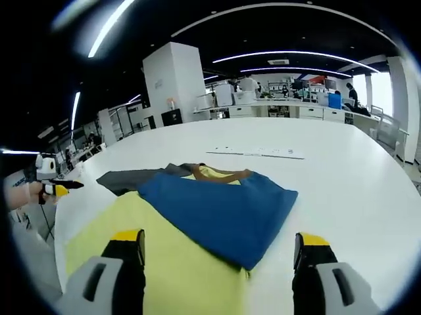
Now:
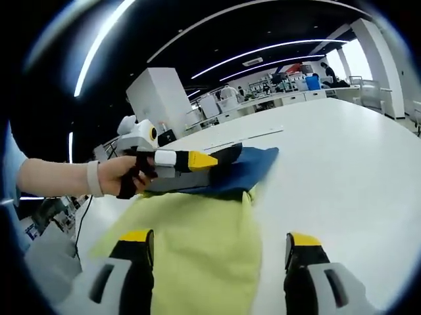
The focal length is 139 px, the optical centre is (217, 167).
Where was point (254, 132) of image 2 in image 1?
[269, 147]
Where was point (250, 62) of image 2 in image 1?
[276, 62]
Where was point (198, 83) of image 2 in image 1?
[218, 68]
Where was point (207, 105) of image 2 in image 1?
[222, 93]
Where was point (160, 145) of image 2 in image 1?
[164, 124]
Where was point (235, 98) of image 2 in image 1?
[253, 92]
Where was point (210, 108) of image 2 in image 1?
[224, 97]
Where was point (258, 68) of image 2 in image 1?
[282, 69]
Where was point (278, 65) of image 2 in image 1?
[303, 72]
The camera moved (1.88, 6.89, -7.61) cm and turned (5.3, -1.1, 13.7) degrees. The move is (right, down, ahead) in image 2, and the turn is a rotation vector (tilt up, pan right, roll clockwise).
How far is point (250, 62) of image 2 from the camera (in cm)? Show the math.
Same point in image 1: (276, 62)
Lens distortion: too large to triangulate
Estimated depth: about 457.5 cm
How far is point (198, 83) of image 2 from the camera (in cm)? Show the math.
Same point in image 1: (218, 68)
Lens distortion: too large to triangulate
Estimated depth: about 497.7 cm
